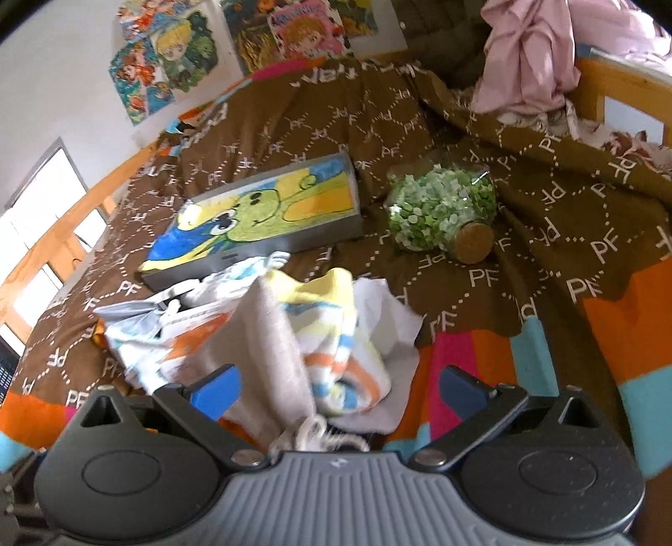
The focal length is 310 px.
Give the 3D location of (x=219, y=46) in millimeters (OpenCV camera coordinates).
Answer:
(-462, -937, 849)

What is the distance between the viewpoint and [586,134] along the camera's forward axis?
0.28 m

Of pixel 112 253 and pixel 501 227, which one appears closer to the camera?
pixel 501 227

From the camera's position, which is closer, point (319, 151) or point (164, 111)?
point (319, 151)

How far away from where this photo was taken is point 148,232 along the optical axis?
1.674 feet

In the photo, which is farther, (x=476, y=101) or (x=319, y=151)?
(x=319, y=151)

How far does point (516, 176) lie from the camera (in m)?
0.33

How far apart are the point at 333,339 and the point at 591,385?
0.19 meters

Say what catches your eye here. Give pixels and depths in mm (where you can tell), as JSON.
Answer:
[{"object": "wooden bed rail", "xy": [597, 84]}, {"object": "brown blanket", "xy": [546, 235], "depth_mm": 263}, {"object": "green cartoon frog", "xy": [256, 219], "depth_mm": 519}, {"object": "pink garment", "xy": [529, 55]}, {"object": "white printed cloth", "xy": [147, 345], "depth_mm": 256}]

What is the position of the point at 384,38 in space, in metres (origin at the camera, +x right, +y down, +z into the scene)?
(0.162, -0.936, 0.858)

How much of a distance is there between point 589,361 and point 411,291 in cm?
18.8

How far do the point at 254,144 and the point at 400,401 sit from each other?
617mm

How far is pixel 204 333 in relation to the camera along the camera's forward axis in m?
0.30

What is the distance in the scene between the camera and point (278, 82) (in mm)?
657

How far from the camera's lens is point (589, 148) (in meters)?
0.22

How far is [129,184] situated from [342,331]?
2.884 ft

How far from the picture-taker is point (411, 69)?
2.007 feet

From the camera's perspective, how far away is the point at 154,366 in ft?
0.84
